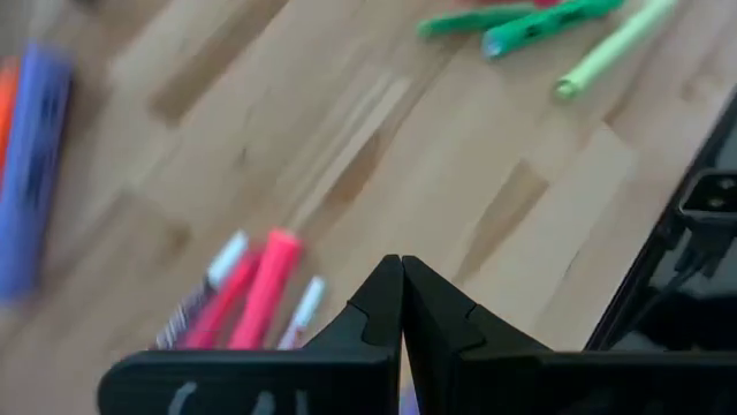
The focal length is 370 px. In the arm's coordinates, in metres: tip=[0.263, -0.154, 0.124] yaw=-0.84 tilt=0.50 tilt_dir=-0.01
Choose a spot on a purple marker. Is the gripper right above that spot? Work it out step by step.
Purple marker: at (29, 179)
Going straight down, the gripper lands at: (317, 245)
Error right in the image ≈ -0.142 m
Error up in the image ≈ 0.036 m
Image right, in the arm's axes = (cos(yaw), sin(yaw)) = (cos(-0.84), sin(-0.84)) = (0.667, -0.745)
Image up, in the arm's axes = (-sin(yaw), cos(yaw)) = (0.745, 0.667)
Move = error right × image right + error up × image up = -0.142 × (0.667, -0.745) + 0.036 × (0.745, 0.667) = (-0.068, 0.130) m
Target = tip + move = (0.263, -0.154) + (-0.068, 0.130) = (0.195, -0.024) m
Length of the move = √((-0.068)² + 0.130²) = 0.147 m
Lined up (within 0.02 m)? 0.147 ≥ 0.02, so no
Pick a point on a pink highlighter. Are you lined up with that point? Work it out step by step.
Pink highlighter: at (280, 258)
Going straight down, the gripper lands at: (317, 245)
Error right in the image ≈ -0.023 m
Error up in the image ≈ -0.006 m
Image right, in the arm's axes = (cos(yaw), sin(yaw)) = (cos(-0.84), sin(-0.84)) = (0.667, -0.745)
Image up, in the arm's axes = (-sin(yaw), cos(yaw)) = (0.745, 0.667)
Move = error right × image right + error up × image up = -0.023 × (0.667, -0.745) + (-0.006) × (0.745, 0.667) = (-0.020, 0.013) m
Target = tip + move = (0.263, -0.154) + (-0.020, 0.013) = (0.243, -0.141) m
Length of the move = √((-0.020)² + 0.013²) = 0.024 m
Lined up (within 0.02 m)? 0.024 ≥ 0.02, so no
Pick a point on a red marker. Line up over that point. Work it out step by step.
Red marker: at (200, 339)
Going straight down, the gripper lands at: (317, 245)
Error right in the image ≈ -0.065 m
Error up in the image ≈ -0.050 m
Image right, in the arm's axes = (cos(yaw), sin(yaw)) = (cos(-0.84), sin(-0.84)) = (0.667, -0.745)
Image up, in the arm's axes = (-sin(yaw), cos(yaw)) = (0.745, 0.667)
Move = error right × image right + error up × image up = -0.065 × (0.667, -0.745) + (-0.050) × (0.745, 0.667) = (-0.081, 0.015) m
Target = tip + move = (0.263, -0.154) + (-0.081, 0.015) = (0.182, -0.139) m
Length of the move = √((-0.081)² + 0.015²) = 0.082 m
Lined up to begin with (within 0.02 m)? 0.082 ≥ 0.02, so no
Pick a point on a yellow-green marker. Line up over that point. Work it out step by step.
Yellow-green marker: at (643, 23)
Going straight down, the gripper lands at: (317, 245)
Error right in the image ≈ 0.236 m
Error up in the image ≈ 0.161 m
Image right, in the arm's axes = (cos(yaw), sin(yaw)) = (cos(-0.84), sin(-0.84)) = (0.667, -0.745)
Image up, in the arm's axes = (-sin(yaw), cos(yaw)) = (0.745, 0.667)
Move = error right × image right + error up × image up = 0.236 × (0.667, -0.745) + 0.161 × (0.745, 0.667) = (0.277, -0.068) m
Target = tip + move = (0.263, -0.154) + (0.277, -0.068) = (0.540, -0.222) m
Length of the move = √(0.277² + (-0.068)²) = 0.285 m
Lined up to begin with (within 0.02 m)? 0.285 ≥ 0.02, so no
